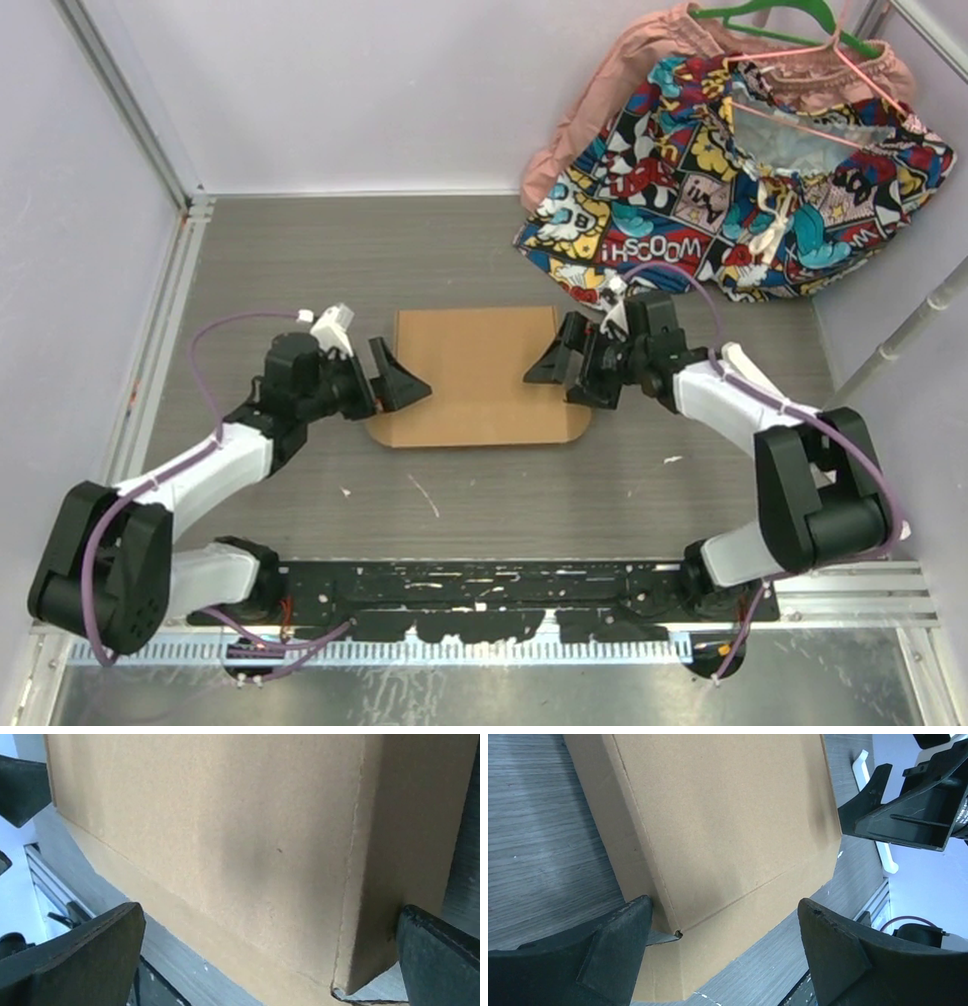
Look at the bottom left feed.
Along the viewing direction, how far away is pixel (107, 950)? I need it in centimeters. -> 12.2 cm from the camera.
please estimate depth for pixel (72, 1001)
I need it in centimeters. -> It's 10.2 cm away.
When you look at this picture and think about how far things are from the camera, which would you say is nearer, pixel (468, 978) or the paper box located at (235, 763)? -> Pixel (468, 978) is the nearer one.
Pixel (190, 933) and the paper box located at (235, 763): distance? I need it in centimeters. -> Close to 9.8 cm.
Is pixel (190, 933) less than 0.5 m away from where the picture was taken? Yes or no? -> yes
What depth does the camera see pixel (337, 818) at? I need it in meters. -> Roughly 0.121 m.
